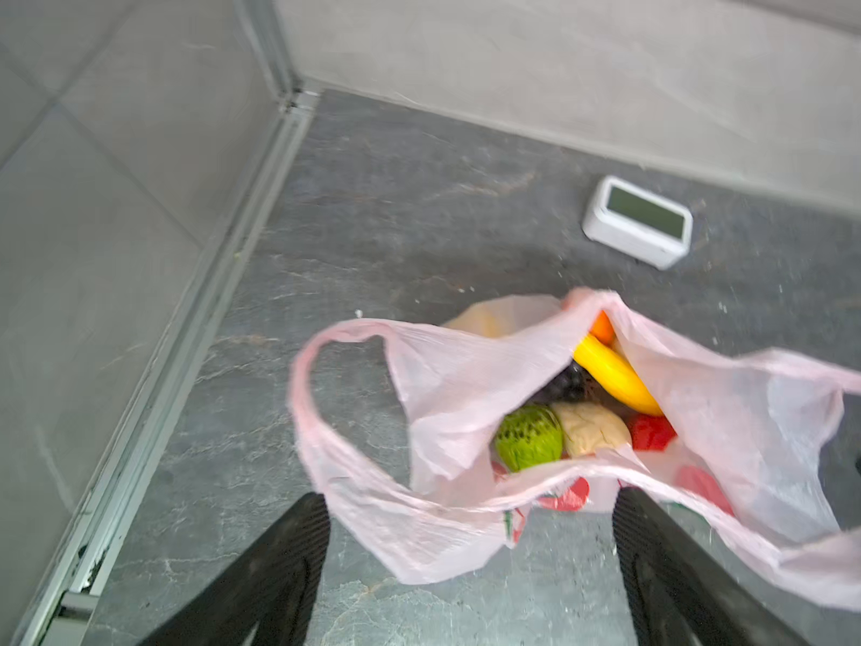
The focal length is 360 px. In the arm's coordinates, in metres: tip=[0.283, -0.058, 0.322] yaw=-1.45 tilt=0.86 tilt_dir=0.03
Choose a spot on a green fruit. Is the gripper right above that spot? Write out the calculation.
Green fruit: pixel (529, 436)
Going straight down, the gripper lands at: (440, 480)
Error right in the picture ≈ 0.083 m
Error up in the picture ≈ 0.037 m
Picture right, in the arm's axes = (cos(yaw), sin(yaw)) = (cos(-1.45), sin(-1.45)) = (0.121, -0.993)
Picture up, in the arm's axes = (-sin(yaw), cos(yaw)) = (0.993, 0.121)
Move = error right × picture right + error up × picture up = 0.083 × (0.121, -0.993) + 0.037 × (0.993, 0.121) = (0.047, -0.078) m
Target = tip + move = (0.283, -0.058) + (0.047, -0.078) = (0.330, -0.136) m
Distance to move = √(0.047² + (-0.078)²) = 0.091 m
Lined up (within 0.02 m)? 0.091 ≥ 0.02, so no
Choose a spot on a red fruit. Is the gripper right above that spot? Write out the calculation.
Red fruit: pixel (651, 429)
Going straight down, the gripper lands at: (440, 480)
Error right in the picture ≈ 0.206 m
Error up in the picture ≈ 0.043 m
Picture right, in the arm's axes = (cos(yaw), sin(yaw)) = (cos(-1.45), sin(-1.45)) = (0.121, -0.993)
Picture up, in the arm's axes = (-sin(yaw), cos(yaw)) = (0.993, 0.121)
Move = error right × picture right + error up × picture up = 0.206 × (0.121, -0.993) + 0.043 × (0.993, 0.121) = (0.068, -0.199) m
Target = tip + move = (0.283, -0.058) + (0.068, -0.199) = (0.351, -0.257) m
Distance to move = √(0.068² + (-0.199)²) = 0.210 m
Lined up (within 0.02 m)? 0.210 ≥ 0.02, so no
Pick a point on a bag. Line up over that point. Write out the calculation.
Bag: pixel (755, 409)
Going straight down, the gripper lands at: (440, 480)
Error right in the picture ≈ 0.209 m
Error up in the picture ≈ 0.043 m
Picture right, in the arm's axes = (cos(yaw), sin(yaw)) = (cos(-1.45), sin(-1.45)) = (0.121, -0.993)
Picture up, in the arm's axes = (-sin(yaw), cos(yaw)) = (0.993, 0.121)
Move = error right × picture right + error up × picture up = 0.209 × (0.121, -0.993) + 0.043 × (0.993, 0.121) = (0.068, -0.202) m
Target = tip + move = (0.283, -0.058) + (0.068, -0.202) = (0.351, -0.260) m
Distance to move = √(0.068² + (-0.202)²) = 0.213 m
Lined up before the move (within 0.02 m)? 0.213 ≥ 0.02, so no
